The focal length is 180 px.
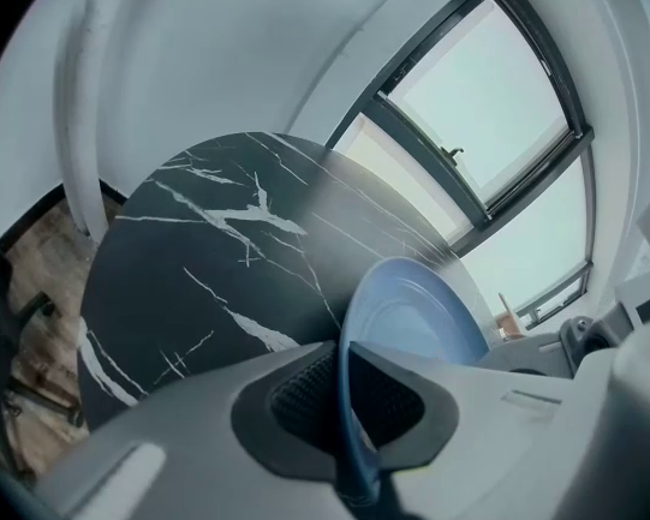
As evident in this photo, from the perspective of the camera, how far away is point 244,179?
0.168 metres

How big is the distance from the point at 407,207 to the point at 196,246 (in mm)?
549

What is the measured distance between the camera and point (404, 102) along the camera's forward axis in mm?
555

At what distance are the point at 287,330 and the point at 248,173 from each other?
0.164 meters

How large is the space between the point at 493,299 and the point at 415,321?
1583 millimetres

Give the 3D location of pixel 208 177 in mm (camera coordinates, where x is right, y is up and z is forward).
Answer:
(-107, 74, 142)

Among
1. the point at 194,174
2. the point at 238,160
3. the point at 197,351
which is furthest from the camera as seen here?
the point at 238,160

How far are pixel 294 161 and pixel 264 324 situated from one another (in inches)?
9.74

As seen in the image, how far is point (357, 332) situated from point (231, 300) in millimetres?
91

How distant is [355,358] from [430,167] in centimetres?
85.3

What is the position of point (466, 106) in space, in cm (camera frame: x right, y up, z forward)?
(58.5, 64.9, 48.6)

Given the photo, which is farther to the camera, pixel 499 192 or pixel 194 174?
pixel 499 192

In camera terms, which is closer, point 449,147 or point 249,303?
point 249,303

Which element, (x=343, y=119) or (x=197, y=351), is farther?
(x=343, y=119)

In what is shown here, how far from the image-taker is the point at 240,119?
38.3 cm

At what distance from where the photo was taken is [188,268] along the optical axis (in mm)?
94

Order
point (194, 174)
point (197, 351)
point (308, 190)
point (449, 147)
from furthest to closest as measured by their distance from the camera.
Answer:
point (449, 147)
point (308, 190)
point (194, 174)
point (197, 351)

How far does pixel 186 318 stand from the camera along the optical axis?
0.263 ft

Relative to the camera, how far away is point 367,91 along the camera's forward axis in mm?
469

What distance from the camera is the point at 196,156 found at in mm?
147

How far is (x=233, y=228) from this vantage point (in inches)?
5.08

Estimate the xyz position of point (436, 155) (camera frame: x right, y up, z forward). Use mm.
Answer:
(469, 445, 621)

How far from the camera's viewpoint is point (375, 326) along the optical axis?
0.465 ft
